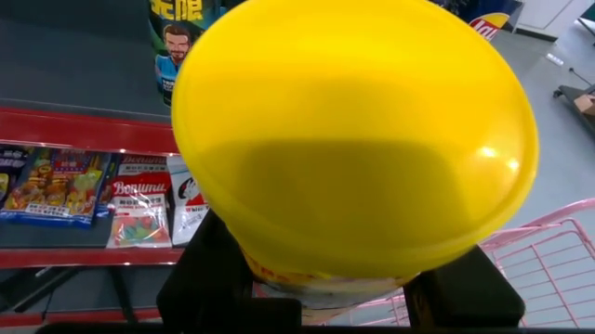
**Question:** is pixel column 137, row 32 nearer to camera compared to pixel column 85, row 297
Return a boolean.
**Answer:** True

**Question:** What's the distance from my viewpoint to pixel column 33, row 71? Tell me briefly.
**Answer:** About 34.9 cm.

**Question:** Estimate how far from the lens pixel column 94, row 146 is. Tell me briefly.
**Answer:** The depth is 35.0 cm.

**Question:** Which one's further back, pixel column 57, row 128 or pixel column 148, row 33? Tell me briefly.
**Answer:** Pixel column 148, row 33 is the farther one.

